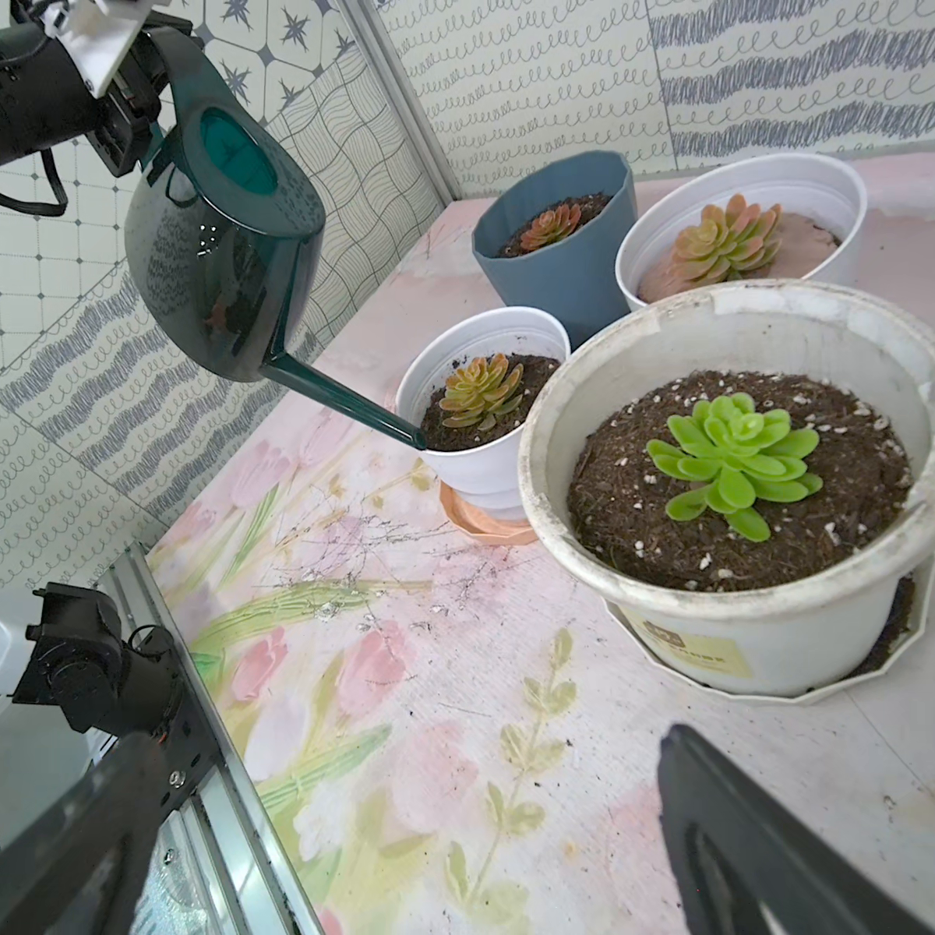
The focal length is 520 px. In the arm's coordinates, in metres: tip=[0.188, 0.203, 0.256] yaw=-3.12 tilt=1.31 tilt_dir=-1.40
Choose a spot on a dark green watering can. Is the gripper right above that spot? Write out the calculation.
Dark green watering can: pixel (224, 222)
Spot straight below the gripper: below the picture
Gap right in the picture: about -0.110 m
Gap up in the picture: about 0.289 m
Picture right, in the arm's axes = (cos(yaw), sin(yaw)) = (cos(-3.12), sin(-3.12)) = (-1.000, -0.022)
Picture up, in the arm's axes = (-sin(yaw), cos(yaw)) = (0.022, -1.000)
Move = gap right * picture right + gap up * picture up = -0.110 * (-1.000, -0.022) + 0.289 * (0.022, -1.000) = (0.116, -0.287) m
New position = tip + move = (0.188, 0.203) + (0.116, -0.287) = (0.304, -0.084) m
Distance to move = sqrt(0.116^2 + (-0.287)^2) = 0.310 m
Lined up (within 0.02 m)? 0.310 >= 0.02, so no
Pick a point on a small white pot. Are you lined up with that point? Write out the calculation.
Small white pot: pixel (816, 186)
Spot straight below the gripper: below the picture
Gap right in the picture: about 0.213 m
Gap up in the picture: about 0.300 m
Picture right, in the arm's axes = (cos(yaw), sin(yaw)) = (cos(-3.12), sin(-3.12)) = (-1.000, -0.022)
Picture up, in the arm's axes = (-sin(yaw), cos(yaw)) = (0.022, -1.000)
Move = gap right * picture right + gap up * picture up = 0.213 * (-1.000, -0.022) + 0.300 * (0.022, -1.000) = (-0.206, -0.305) m
New position = tip + move = (0.188, 0.203) + (-0.206, -0.305) = (-0.018, -0.102) m
Distance to move = sqrt((-0.206)^2 + (-0.305)^2) = 0.368 m
Lined up (within 0.02 m)? 0.368 >= 0.02, so no
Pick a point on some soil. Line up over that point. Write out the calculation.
Soil: pixel (692, 556)
Spot straight below the gripper: below the picture
Gap right in the picture: about 0.069 m
Gap up in the picture: about 0.107 m
Picture right, in the arm's axes = (cos(yaw), sin(yaw)) = (cos(-3.12), sin(-3.12)) = (-1.000, -0.022)
Picture up, in the arm's axes = (-sin(yaw), cos(yaw)) = (0.022, -1.000)
Move = gap right * picture right + gap up * picture up = 0.069 * (-1.000, -0.022) + 0.107 * (0.022, -1.000) = (-0.067, -0.109) m
New position = tip + move = (0.188, 0.203) + (-0.067, -0.109) = (0.121, 0.094) m
Distance to move = sqrt((-0.067)^2 + (-0.109)^2) = 0.128 m
Lined up to begin with (within 0.02 m)? 0.128 >= 0.02, so no
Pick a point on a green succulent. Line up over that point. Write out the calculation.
Green succulent: pixel (744, 449)
Spot straight below the gripper: below the picture
Gap right in the picture: about 0.102 m
Gap up in the picture: about 0.130 m
Picture right, in the arm's axes = (cos(yaw), sin(yaw)) = (cos(-3.12), sin(-3.12)) = (-1.000, -0.022)
Picture up, in the arm's axes = (-sin(yaw), cos(yaw)) = (0.022, -1.000)
Move = gap right * picture right + gap up * picture up = 0.102 * (-1.000, -0.022) + 0.130 * (0.022, -1.000) = (-0.099, -0.132) m
New position = tip + move = (0.188, 0.203) + (-0.099, -0.132) = (0.089, 0.071) m
Distance to move = sqrt((-0.099)^2 + (-0.132)^2) = 0.165 m
Lined up to begin with (within 0.02 m)? 0.165 >= 0.02, so no
